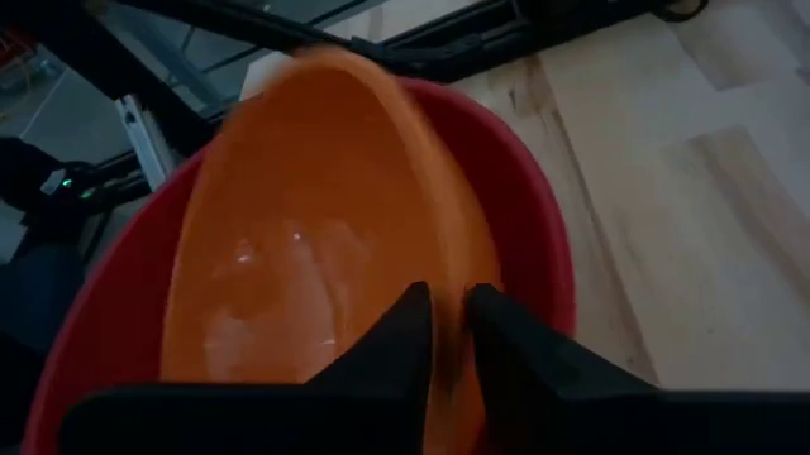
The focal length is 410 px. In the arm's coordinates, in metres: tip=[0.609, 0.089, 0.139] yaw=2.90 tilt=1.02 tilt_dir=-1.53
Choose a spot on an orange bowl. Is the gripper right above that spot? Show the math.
Orange bowl: at (336, 216)
Where the gripper would land: (447, 298)
Offset right in the picture ~ -0.072 m
Offset up in the picture ~ 0.078 m
Picture right, in the arm's axes = (cos(yaw), sin(yaw)) = (cos(2.90), sin(2.90)) = (-0.971, 0.239)
Picture up, in the arm's axes = (-sin(yaw), cos(yaw)) = (-0.239, -0.971)
Move = offset right * picture right + offset up * picture up = -0.072 * (-0.971, 0.239) + 0.078 * (-0.239, -0.971) = (0.051, -0.093) m
Target = tip + move = (0.609, 0.089) + (0.051, -0.093) = (0.660, -0.004) m
Distance to move = sqrt(0.051**2 + (-0.093)**2) = 0.106 m
Lined up (within 0.02 m)? 0.106 >= 0.02, so no
